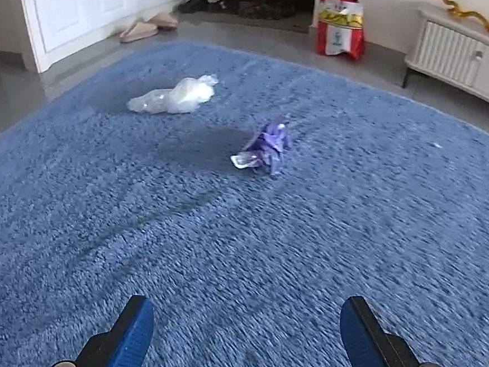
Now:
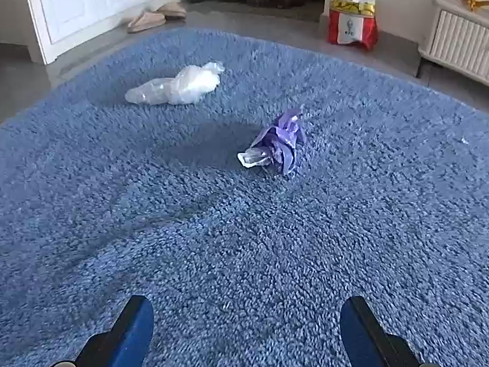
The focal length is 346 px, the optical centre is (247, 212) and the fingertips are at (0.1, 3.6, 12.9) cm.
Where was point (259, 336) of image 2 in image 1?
[251, 311]
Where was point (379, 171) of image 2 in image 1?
[357, 172]
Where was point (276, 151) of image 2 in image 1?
[265, 154]
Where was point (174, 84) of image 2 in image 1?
[173, 94]
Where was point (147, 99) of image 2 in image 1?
[148, 108]
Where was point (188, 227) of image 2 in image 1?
[187, 220]
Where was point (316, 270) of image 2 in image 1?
[300, 256]
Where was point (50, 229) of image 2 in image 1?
[61, 222]
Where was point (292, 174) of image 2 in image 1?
[278, 174]
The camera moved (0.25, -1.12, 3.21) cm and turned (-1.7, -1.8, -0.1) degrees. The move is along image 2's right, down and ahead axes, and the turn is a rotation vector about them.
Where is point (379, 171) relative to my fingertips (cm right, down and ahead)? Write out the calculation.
Match in image 1: (357, 172)
Lens distortion: too large to triangulate
Depth by eye ≈ 25.5 cm
Right of the camera ≈ 10.3 cm
Down from the camera ≈ -3.2 cm
Offset = (right, down, depth) - fingertips = (10.3, -3.2, 25.5) - (0.1, 3.6, 12.9) = (10.2, -6.8, 12.6) cm
Between the fingers? no
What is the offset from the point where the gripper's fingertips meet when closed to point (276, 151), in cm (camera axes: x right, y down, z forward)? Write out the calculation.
Match in image 1: (265, 154)
Lens distortion: small
With the camera's turn undone = (265, 154) rotated by (1.7, 1.8, 0.1) degrees = (276, 143)
Shift in y = 143 - 151 = -8 px, too small to triangulate
Depth by eye ≈ 23.8 cm
Right of the camera = (x - centre x) · depth / focal length = (276 - 247) · 23.8 / 346 = 2.0 cm
Down from the camera = (y - centre y) · depth / focal length = (151 - 212) · 23.8 / 346 = -4.2 cm
Offset = (right, down, depth) - fingertips = (2.0, -4.2, 23.8) - (0.1, 3.6, 12.9) = (1.9, -7.8, 10.9) cm
Between the fingers? no
